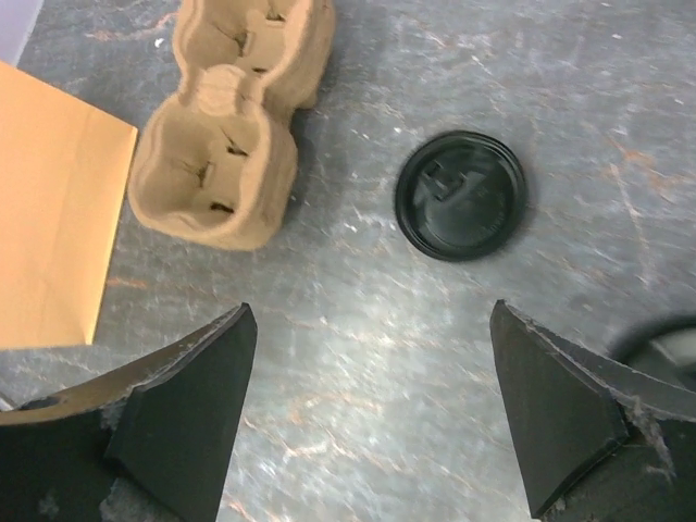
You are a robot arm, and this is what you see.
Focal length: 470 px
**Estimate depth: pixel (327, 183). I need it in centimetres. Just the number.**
38.3

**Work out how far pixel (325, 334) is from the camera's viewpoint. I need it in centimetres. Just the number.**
36.7

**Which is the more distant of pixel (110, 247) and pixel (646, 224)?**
pixel (110, 247)

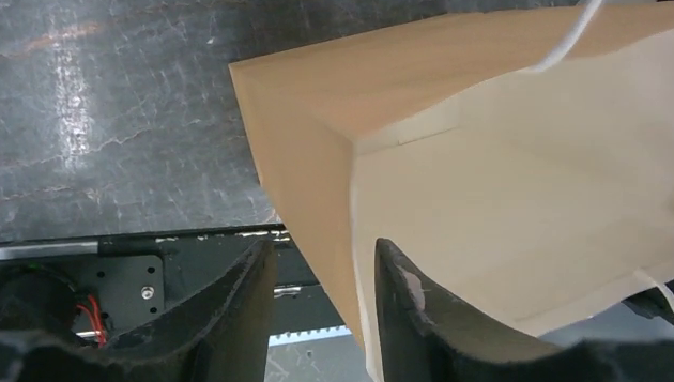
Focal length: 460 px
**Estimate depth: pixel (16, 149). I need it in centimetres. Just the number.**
34.2

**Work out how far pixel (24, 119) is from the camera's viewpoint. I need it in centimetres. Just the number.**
33.7

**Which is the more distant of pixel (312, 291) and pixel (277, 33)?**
pixel (312, 291)

